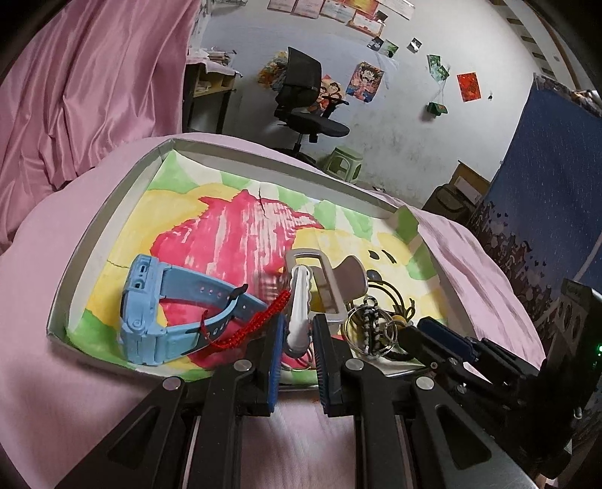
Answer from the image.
Between the spot at pixel (330, 73) and the spot at pixel (453, 127), which is further from where the shot was taken?
1. the spot at pixel (330, 73) 2. the spot at pixel (453, 127)
2. the spot at pixel (453, 127)
Between the spot at pixel (438, 119) and the spot at pixel (117, 132), which is further from where the shot was taken?
1. the spot at pixel (117, 132) 2. the spot at pixel (438, 119)
2. the spot at pixel (438, 119)
Between the spot at pixel (259, 93) and the spot at pixel (373, 349), which is further from where the shot was taken?
1. the spot at pixel (373, 349) 2. the spot at pixel (259, 93)
2. the spot at pixel (259, 93)
Compute the depth of the spot at pixel (280, 143) in camera coordinates.
1. 120 cm 2. 280 cm 3. 183 cm 4. 428 cm
3. 183 cm
The spot at pixel (117, 132) is how far from the spot at pixel (438, 119)?
1. 384 cm 2. 254 cm
2. 254 cm
